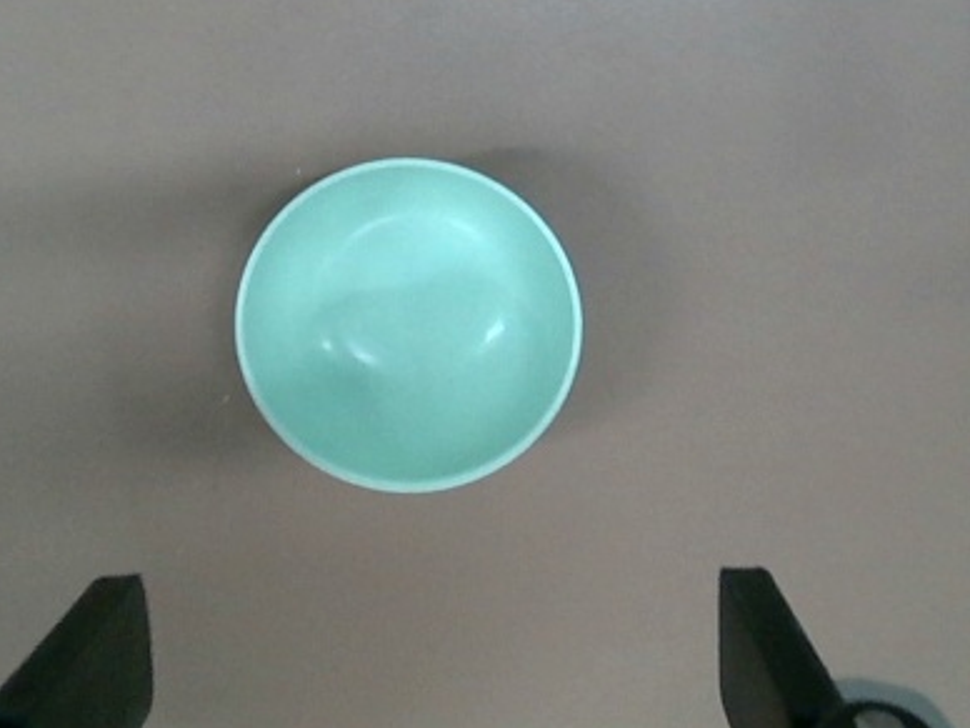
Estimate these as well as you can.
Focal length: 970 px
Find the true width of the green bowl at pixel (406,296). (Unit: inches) 5.5 inches
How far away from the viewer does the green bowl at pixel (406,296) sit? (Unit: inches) 16.3 inches
